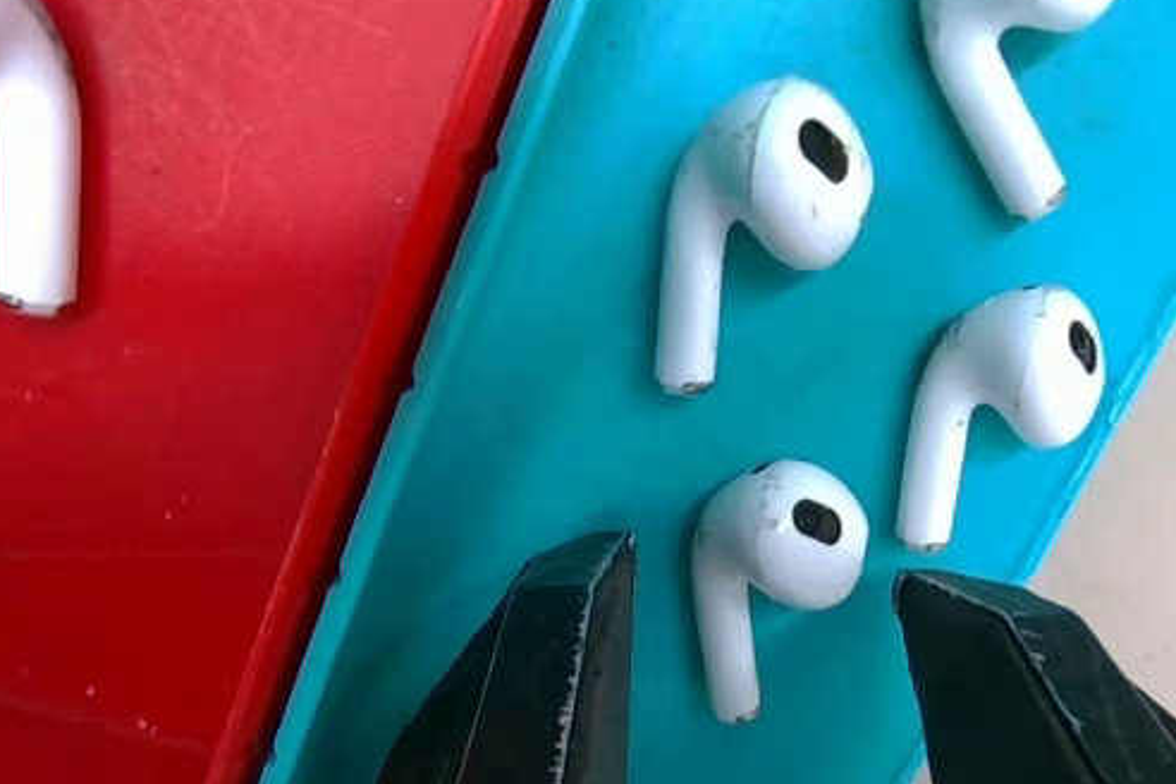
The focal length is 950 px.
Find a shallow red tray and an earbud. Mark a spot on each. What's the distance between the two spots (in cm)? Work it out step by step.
Shallow red tray: pixel (168, 443), depth ≈ 9.0 cm
Earbud: pixel (782, 531), depth ≈ 9.3 cm
Difference in the image plane ≈ 5.9 cm
Depth difference = 9.3 - 9.0 = 0.3 cm
Total distance = √(difference in the image plane² + depth difference²) = √(5.9² + 0.3²) = 5.9 cm
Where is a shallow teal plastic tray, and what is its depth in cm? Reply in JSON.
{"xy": [539, 436], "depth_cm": 9.4}
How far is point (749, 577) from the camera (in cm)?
9.7
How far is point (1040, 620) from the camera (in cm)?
8.6
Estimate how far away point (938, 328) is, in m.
0.10
